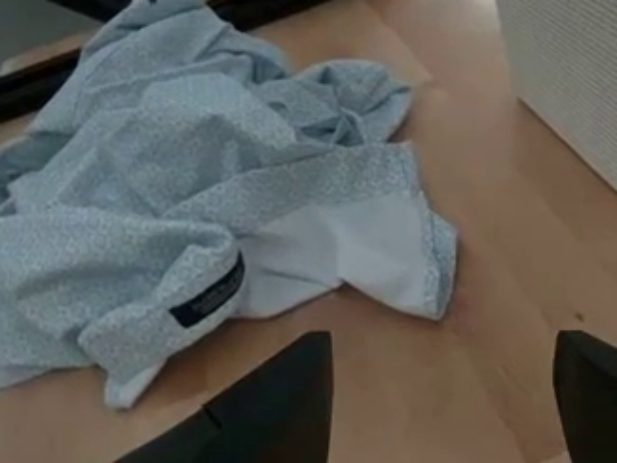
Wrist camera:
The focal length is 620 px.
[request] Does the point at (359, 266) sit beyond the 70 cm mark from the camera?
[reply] no
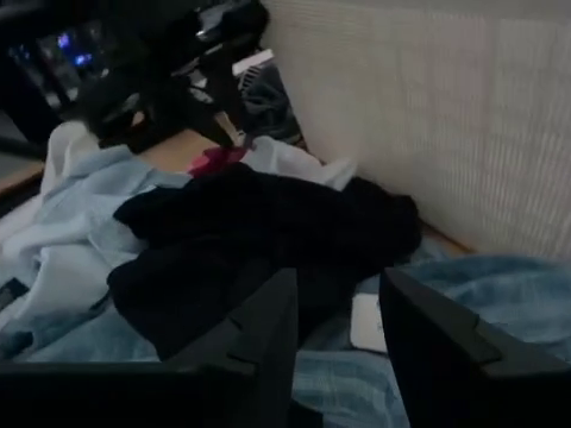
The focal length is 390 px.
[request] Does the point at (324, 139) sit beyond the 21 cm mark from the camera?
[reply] yes
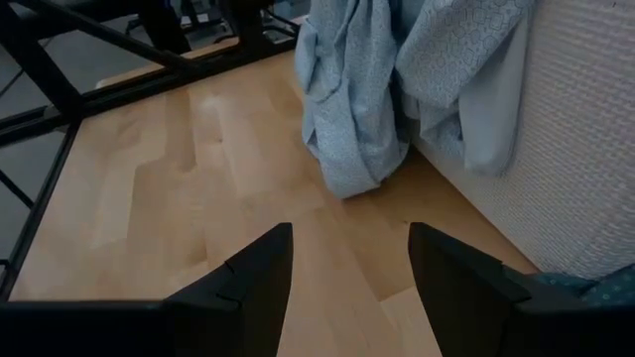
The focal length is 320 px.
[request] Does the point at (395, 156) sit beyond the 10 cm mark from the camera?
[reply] yes
